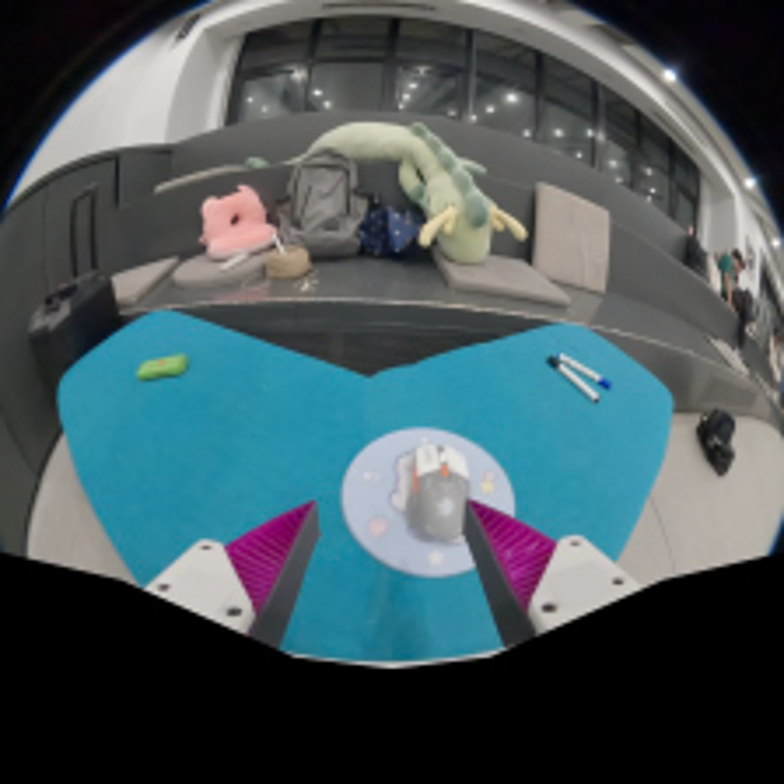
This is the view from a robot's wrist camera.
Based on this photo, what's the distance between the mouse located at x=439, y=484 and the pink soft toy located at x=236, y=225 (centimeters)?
122.8cm
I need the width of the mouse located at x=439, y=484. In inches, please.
2.3in
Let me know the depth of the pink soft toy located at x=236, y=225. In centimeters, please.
98.3cm
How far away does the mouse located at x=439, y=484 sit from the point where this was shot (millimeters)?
300mm
